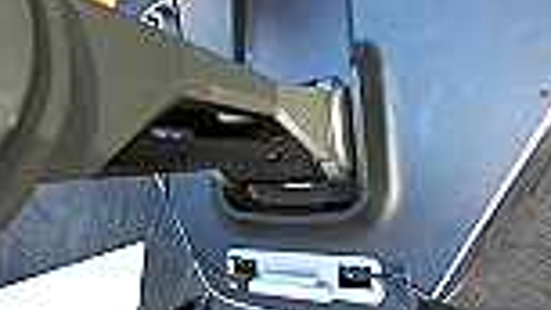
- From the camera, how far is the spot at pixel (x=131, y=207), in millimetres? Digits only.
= 997
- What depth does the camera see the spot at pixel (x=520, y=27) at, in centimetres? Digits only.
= 36.5
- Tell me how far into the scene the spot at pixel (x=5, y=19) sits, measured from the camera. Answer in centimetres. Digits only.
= 7.3
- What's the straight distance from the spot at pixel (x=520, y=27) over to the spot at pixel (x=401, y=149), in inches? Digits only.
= 7.1
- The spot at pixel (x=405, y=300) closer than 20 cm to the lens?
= Nope
